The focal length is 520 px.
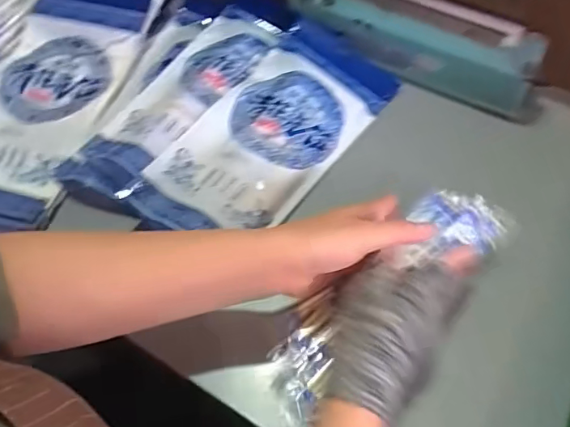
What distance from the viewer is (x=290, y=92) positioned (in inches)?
22.48

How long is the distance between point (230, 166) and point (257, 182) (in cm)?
3.2

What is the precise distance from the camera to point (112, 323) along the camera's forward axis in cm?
38.3

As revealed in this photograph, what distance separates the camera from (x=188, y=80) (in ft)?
1.909

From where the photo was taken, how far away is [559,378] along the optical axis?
47.8cm

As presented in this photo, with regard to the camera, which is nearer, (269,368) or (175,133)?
(269,368)

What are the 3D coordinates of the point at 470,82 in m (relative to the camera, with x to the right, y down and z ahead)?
(0.213, -0.150, 0.587)

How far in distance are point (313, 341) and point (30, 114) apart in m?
0.412

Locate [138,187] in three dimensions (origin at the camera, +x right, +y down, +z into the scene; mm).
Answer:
(-140, -25, 501)

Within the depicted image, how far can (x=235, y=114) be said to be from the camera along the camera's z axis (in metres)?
0.555

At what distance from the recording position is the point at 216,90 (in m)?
0.573

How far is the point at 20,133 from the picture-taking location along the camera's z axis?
0.577 m

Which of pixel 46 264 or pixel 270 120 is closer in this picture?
pixel 46 264

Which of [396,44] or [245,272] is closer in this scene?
[245,272]

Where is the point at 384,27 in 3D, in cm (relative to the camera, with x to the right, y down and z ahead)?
(12.0, -22.3, 61.1)

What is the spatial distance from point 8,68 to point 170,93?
20.2 cm

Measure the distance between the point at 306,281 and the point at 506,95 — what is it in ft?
1.153

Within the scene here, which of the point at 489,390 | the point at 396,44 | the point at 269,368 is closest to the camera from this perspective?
the point at 269,368

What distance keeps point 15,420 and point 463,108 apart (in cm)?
53.9

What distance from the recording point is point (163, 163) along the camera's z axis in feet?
1.684

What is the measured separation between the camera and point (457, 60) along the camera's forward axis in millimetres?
581

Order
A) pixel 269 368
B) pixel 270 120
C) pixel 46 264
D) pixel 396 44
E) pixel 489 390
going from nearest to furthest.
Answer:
pixel 46 264, pixel 269 368, pixel 489 390, pixel 270 120, pixel 396 44

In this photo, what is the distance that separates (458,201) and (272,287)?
0.673 ft
